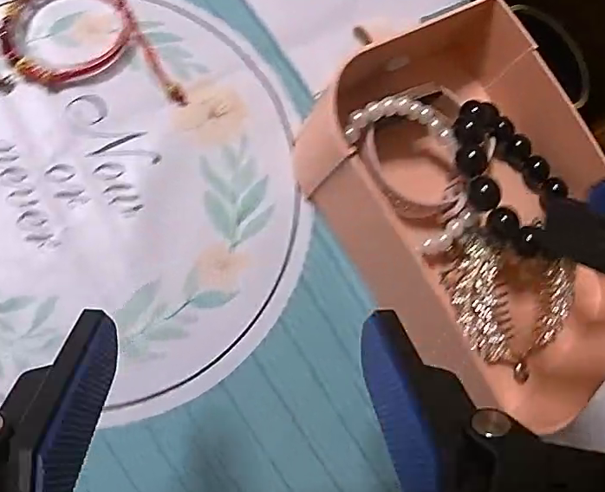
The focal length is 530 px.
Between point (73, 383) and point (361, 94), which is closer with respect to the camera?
point (73, 383)

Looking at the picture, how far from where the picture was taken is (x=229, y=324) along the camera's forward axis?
211mm

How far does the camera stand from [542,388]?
0.796 feet

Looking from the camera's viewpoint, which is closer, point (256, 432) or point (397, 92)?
point (256, 432)

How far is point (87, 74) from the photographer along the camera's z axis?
0.705 feet

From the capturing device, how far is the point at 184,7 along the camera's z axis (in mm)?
239

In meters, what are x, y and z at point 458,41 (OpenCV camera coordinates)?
(0.086, -0.106, 0.260)

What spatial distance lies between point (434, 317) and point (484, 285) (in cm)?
4.5

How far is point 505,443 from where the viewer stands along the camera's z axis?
0.079m

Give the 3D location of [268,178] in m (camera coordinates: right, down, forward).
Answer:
(-0.015, -0.029, 0.231)

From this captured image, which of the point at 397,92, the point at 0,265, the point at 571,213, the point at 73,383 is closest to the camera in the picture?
the point at 73,383

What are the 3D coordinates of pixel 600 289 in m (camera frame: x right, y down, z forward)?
(0.172, 0.030, 0.274)

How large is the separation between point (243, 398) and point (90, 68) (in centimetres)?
15.5

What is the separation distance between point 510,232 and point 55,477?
19.7 cm

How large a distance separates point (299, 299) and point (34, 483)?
0.526ft

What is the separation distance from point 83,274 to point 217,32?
0.132m

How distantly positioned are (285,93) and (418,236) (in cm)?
9.1

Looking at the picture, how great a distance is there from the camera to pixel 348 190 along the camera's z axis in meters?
0.203

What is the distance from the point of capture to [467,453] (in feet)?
0.265

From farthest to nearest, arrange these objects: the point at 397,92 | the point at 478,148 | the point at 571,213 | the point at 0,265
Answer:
the point at 397,92
the point at 478,148
the point at 0,265
the point at 571,213

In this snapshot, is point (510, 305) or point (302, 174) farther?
point (510, 305)

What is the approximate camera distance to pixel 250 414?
20.5 cm

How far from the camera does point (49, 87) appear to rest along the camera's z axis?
0.687 feet
